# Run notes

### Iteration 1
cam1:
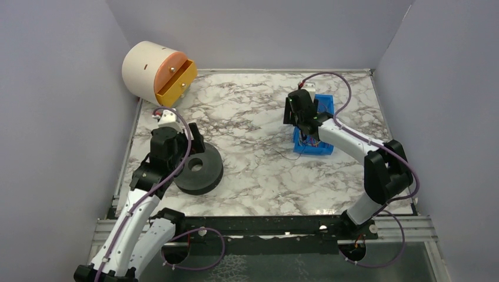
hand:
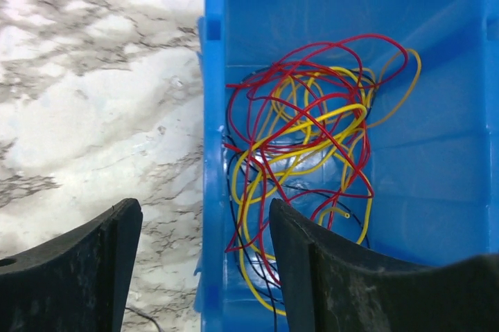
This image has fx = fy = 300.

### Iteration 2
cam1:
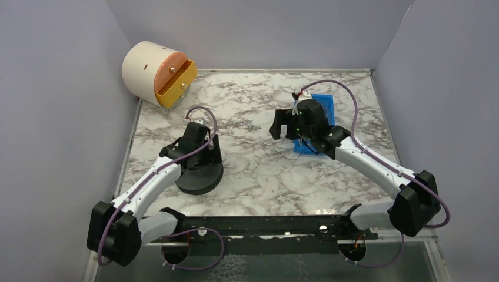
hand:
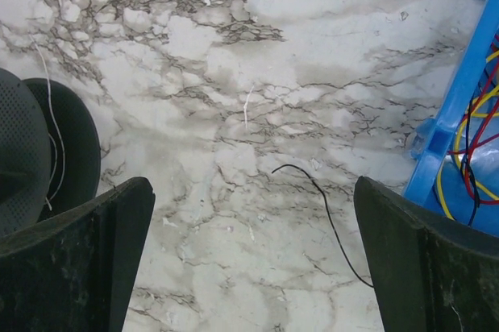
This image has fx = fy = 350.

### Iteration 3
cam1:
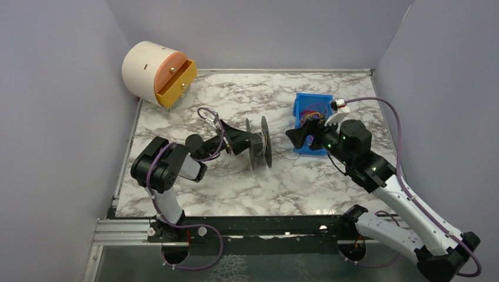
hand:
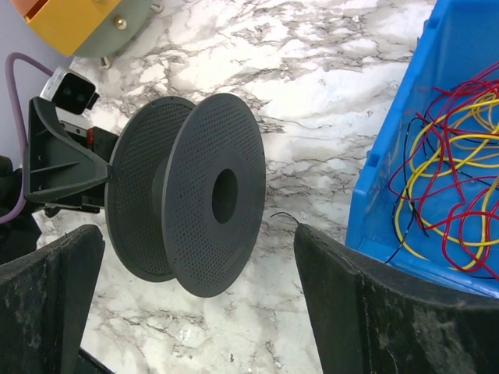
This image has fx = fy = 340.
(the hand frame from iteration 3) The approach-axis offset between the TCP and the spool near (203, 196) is 0.075 meters.
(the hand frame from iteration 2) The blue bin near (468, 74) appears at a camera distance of 0.175 meters.
